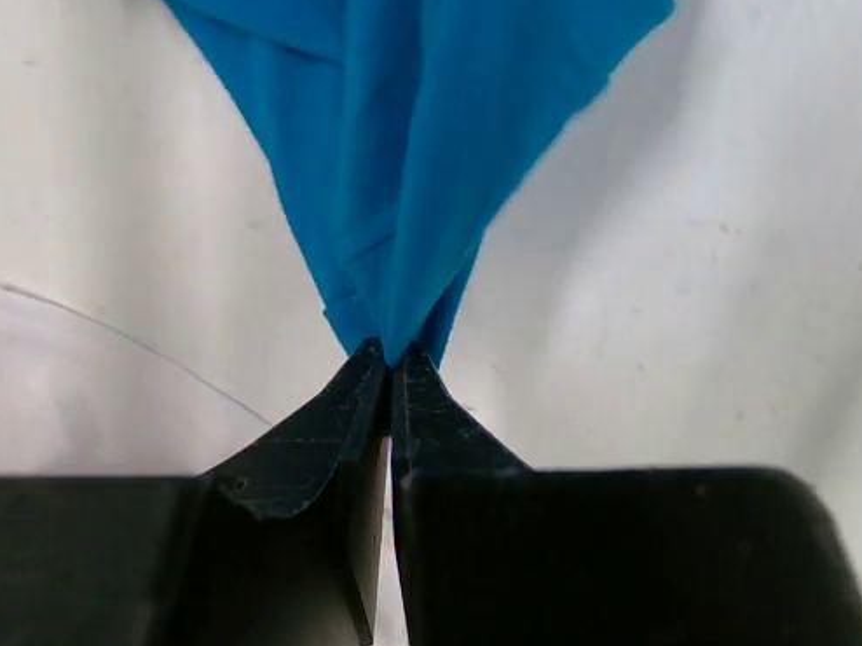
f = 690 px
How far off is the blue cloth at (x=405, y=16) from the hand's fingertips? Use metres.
0.084
